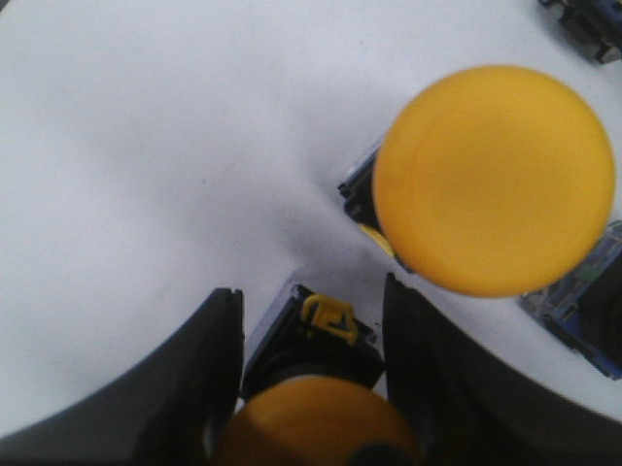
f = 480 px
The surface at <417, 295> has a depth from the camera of 11.7 cm.
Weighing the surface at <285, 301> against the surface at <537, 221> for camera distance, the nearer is the surface at <537, 221>.
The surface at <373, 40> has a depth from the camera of 14.9 cm.
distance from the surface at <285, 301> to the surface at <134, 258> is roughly 5.3 cm
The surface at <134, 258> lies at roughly 15.4 cm from the camera.
